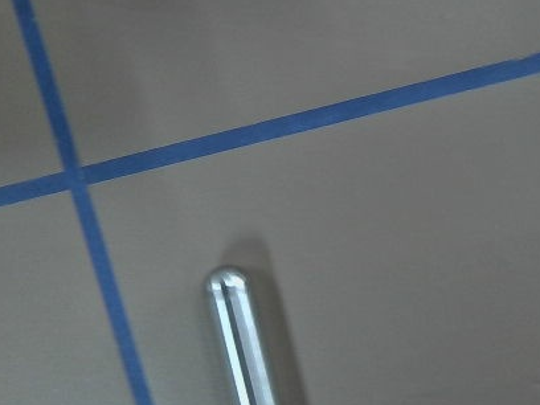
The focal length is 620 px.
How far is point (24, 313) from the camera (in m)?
0.330
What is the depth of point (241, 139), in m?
0.312
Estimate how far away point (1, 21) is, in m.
0.314
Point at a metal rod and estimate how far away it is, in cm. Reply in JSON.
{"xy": [233, 307], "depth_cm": 30.3}
